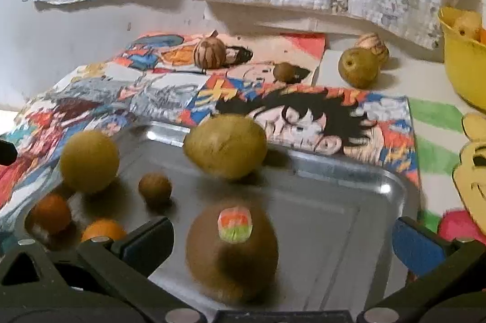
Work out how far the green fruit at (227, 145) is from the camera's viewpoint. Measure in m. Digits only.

0.264

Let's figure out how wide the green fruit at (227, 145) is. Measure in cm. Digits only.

5.9

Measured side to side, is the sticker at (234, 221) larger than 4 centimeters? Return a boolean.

False

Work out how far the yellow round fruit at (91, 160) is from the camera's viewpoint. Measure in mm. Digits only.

254

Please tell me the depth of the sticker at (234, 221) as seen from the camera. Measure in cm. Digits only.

18.3

